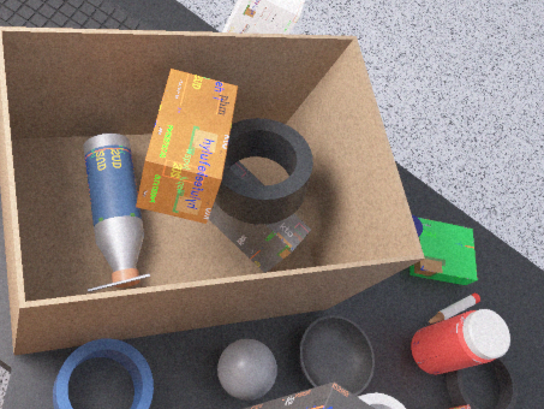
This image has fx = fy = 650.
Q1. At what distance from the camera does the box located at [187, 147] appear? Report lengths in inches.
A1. About 23.3 in

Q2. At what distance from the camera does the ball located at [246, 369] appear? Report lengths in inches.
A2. About 27.9 in

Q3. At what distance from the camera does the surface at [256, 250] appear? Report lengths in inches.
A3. About 31.5 in

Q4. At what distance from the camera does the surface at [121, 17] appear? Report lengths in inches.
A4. About 34.3 in

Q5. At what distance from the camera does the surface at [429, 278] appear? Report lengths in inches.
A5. About 36.1 in

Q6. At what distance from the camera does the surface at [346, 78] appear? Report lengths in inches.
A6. About 29.6 in

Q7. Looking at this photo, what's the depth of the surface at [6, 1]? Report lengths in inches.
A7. About 32.3 in

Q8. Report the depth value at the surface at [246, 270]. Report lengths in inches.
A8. About 32.2 in

